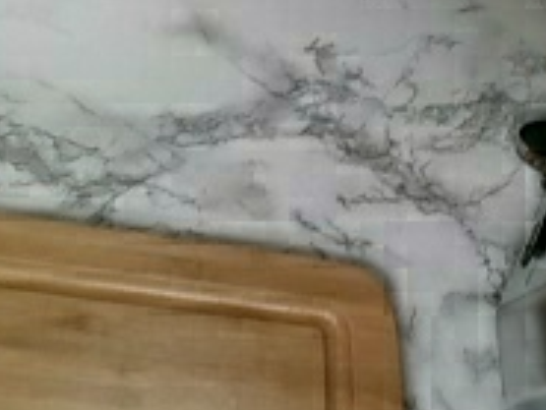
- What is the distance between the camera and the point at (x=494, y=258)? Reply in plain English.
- The point at (x=494, y=258) sits about 335 mm away.
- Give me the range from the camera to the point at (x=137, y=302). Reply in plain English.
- Approximately 318 mm.
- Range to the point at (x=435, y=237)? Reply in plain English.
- Roughly 338 mm from the viewpoint.
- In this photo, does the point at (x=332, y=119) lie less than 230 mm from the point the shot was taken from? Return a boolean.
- false
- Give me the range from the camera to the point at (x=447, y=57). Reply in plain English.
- Roughly 354 mm.
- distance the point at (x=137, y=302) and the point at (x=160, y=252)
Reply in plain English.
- Close to 18 mm.
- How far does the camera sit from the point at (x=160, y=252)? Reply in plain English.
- It's about 322 mm away.
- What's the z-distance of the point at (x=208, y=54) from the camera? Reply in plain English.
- Roughly 358 mm.
